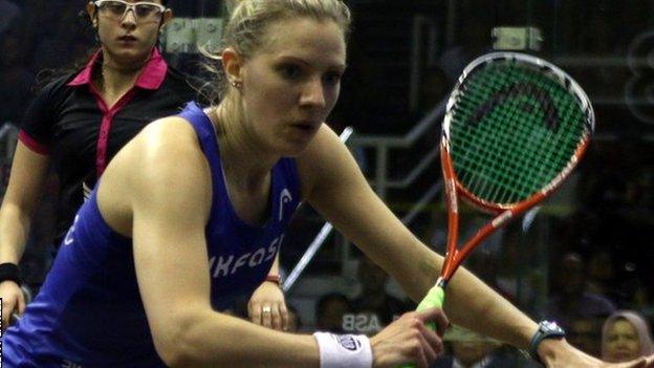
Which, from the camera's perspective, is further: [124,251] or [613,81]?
[613,81]

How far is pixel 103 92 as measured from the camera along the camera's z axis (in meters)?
8.03

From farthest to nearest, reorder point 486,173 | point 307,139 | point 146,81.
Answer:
point 146,81 > point 486,173 > point 307,139

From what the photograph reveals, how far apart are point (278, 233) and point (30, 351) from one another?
1.65 ft

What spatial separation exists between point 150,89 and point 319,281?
13.7 ft

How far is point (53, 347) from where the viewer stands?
580 cm

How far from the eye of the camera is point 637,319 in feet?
36.4

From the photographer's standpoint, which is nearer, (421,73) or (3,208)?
(3,208)

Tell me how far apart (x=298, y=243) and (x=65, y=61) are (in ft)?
3.61

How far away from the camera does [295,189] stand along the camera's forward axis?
19.2ft

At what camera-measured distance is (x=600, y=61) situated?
466 inches

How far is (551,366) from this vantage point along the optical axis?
569 cm

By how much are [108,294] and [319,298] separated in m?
6.38

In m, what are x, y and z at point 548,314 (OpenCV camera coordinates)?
(0.80, 0.47, 11.74)

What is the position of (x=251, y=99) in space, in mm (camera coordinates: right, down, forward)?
(-128, -143, 5482)

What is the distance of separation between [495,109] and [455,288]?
796mm

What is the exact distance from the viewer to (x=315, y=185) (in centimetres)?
595

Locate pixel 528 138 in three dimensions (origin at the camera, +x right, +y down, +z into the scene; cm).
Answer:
(42, -9, 670)

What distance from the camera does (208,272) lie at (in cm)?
523

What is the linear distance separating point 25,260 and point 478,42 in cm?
186

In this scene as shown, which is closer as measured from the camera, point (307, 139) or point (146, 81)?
point (307, 139)

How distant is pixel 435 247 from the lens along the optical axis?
11.9m

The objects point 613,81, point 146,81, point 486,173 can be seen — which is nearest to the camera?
point 486,173
